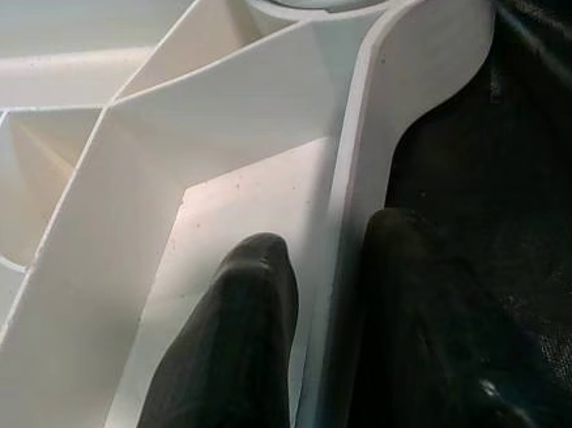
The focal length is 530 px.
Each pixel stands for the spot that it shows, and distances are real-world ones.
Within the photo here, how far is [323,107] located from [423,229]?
53mm

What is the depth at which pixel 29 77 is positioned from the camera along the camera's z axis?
0.726 feet

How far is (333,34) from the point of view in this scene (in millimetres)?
116

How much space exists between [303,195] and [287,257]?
1.83 inches

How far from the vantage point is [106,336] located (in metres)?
0.127

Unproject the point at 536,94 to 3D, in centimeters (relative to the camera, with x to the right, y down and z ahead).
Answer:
(6.2, -3.0, 13.2)

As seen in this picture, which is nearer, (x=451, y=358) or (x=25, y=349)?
(x=451, y=358)

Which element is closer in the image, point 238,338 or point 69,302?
point 238,338

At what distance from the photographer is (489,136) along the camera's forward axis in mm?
130

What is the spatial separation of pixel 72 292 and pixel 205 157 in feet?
0.167

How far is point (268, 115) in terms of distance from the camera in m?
0.137

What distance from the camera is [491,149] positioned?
12.8 cm

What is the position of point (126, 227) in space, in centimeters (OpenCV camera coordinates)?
(-4.1, 0.4, 13.6)

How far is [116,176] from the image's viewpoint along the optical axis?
0.443 ft

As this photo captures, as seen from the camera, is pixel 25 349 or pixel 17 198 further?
pixel 17 198

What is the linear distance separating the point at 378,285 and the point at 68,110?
0.100 m

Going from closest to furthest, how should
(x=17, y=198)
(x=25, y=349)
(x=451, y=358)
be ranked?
(x=451, y=358) < (x=25, y=349) < (x=17, y=198)

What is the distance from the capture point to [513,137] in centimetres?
12.8

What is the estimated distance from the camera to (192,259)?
142 mm

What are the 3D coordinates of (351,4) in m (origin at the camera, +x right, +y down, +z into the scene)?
(0.014, -0.045, 0.114)

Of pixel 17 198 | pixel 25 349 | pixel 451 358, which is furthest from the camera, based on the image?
pixel 17 198
